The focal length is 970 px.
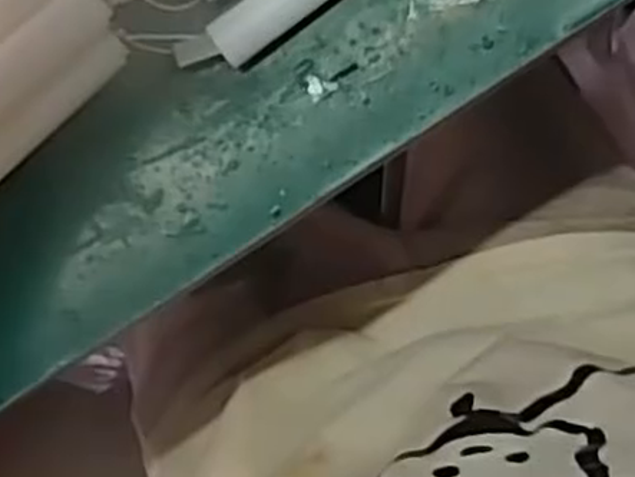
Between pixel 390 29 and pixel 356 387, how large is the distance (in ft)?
0.767

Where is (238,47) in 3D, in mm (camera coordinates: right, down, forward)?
(-26, -63, 322)

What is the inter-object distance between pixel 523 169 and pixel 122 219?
1.081 ft

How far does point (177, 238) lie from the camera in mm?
340

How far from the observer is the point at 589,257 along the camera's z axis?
54.8 cm

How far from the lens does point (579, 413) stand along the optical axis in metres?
0.386

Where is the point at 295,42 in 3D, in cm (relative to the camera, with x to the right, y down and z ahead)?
(-0.7, -6.7, 33.0)

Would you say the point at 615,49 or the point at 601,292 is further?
the point at 615,49

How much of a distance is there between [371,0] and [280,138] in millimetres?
56

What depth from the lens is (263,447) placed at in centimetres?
49.2

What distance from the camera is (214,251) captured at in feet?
1.114

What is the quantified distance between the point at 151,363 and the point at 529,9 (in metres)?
0.398

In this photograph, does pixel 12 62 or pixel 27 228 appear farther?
pixel 27 228

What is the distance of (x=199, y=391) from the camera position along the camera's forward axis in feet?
2.022

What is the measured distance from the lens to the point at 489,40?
0.321 m

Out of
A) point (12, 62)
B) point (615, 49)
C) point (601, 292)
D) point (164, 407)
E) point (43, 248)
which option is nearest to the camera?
point (12, 62)

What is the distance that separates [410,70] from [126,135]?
0.101 meters

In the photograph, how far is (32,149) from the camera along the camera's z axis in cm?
33.9

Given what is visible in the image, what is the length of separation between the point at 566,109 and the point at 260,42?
14.20 inches

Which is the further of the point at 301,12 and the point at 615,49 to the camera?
the point at 615,49

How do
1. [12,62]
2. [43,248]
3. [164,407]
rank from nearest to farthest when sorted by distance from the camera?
[12,62] < [43,248] < [164,407]

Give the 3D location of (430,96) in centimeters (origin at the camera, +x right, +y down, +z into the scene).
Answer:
(3.8, -4.8, 32.5)

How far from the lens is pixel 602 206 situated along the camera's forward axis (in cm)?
56.1
